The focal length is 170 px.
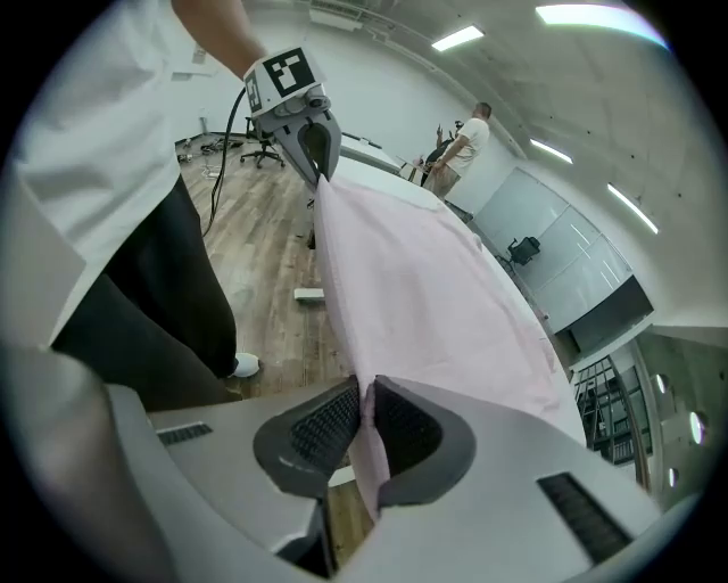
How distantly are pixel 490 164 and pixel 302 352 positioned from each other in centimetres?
657.6

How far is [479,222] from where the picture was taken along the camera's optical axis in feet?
16.49

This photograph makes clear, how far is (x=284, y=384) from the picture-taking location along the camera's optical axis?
73.2cm

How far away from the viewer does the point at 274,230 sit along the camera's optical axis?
1.31m

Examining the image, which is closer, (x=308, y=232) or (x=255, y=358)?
(x=255, y=358)

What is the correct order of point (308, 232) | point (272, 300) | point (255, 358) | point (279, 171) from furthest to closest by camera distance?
point (279, 171), point (308, 232), point (272, 300), point (255, 358)

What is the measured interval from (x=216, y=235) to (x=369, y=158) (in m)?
1.25

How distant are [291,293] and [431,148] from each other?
495.3 cm

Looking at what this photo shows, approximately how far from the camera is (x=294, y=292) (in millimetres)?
1053

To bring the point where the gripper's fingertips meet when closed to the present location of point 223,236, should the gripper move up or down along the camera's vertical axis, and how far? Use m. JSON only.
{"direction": "up", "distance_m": 0.502}

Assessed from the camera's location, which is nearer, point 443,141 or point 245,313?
point 245,313

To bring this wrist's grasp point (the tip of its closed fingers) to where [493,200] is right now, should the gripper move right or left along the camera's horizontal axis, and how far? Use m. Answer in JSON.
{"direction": "right", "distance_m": 4.210}

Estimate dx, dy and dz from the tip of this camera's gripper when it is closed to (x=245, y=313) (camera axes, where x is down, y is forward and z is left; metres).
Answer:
(0.055, 0.736, 0.673)

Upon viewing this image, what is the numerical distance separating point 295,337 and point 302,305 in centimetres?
21.1

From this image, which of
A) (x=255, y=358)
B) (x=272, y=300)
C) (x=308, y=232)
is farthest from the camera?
(x=308, y=232)

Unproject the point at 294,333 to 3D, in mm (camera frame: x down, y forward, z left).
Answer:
(215, 901, 404)

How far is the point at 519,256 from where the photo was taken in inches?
131.95

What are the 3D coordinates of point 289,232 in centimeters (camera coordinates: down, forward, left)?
(-53.2, 136.6, 66.8)

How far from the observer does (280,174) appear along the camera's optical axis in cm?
199.1

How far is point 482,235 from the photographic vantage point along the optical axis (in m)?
4.56

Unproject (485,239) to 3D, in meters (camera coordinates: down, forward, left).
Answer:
(-1.608, 4.343, -3.479)

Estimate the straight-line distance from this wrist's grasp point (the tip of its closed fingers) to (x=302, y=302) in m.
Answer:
1.01

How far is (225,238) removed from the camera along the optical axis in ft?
3.48

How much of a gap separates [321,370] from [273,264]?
0.79 meters

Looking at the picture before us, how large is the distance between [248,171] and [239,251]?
1.70 meters

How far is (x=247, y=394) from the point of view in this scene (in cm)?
63.1
